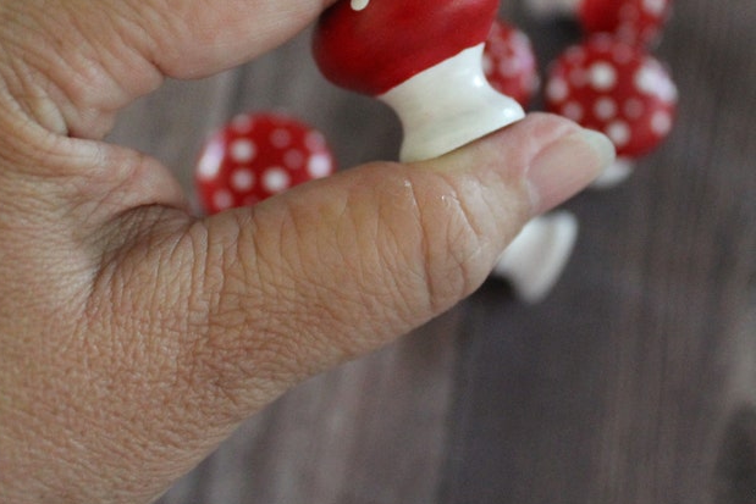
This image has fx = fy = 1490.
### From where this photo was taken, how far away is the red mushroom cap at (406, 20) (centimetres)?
Maybe 20.8 cm.

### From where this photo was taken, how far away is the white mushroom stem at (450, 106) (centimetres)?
Maybe 21.5 cm.

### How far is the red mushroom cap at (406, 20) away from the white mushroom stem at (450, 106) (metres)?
I'd say 0.015 m.

